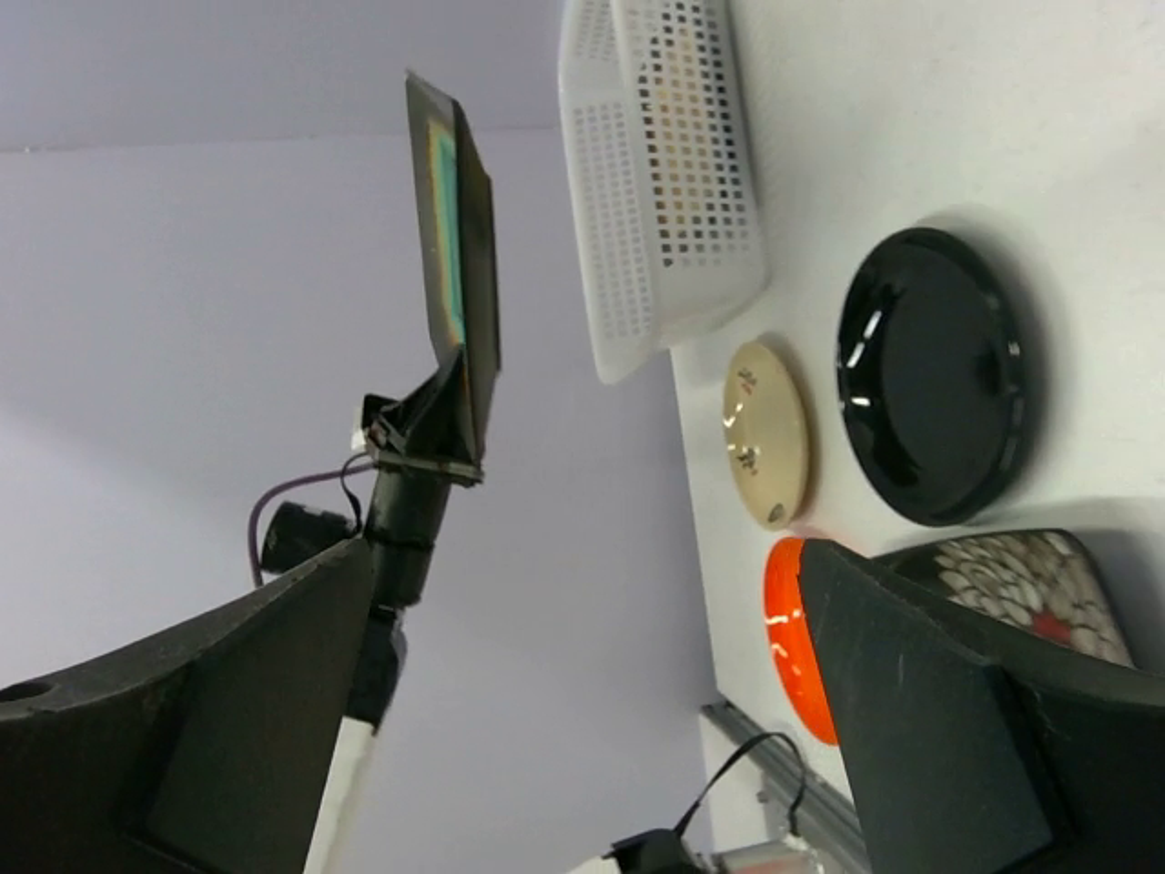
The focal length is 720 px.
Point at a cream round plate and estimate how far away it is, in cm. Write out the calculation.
Location: (767, 437)
Endpoints: (754, 341), (777, 529)
Apparent size = √((777 − 754)² + (529 − 341)²) = 189 px
Actual size ≈ 14.9 cm
Depth = focal length × actual size ÷ apparent size = 720 × 14.9 ÷ 189 = 56.8 cm
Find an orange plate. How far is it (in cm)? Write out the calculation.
Location: (790, 645)
Endpoints: (778, 543), (810, 733)
Apparent size = √((810 − 778)² + (733 − 543)²) = 193 px
Actual size ≈ 14.6 cm
Depth = focal length × actual size ÷ apparent size = 720 × 14.6 ÷ 193 = 54.5 cm
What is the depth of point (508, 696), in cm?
84.3
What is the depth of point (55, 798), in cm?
6.1
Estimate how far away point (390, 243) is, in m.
0.847
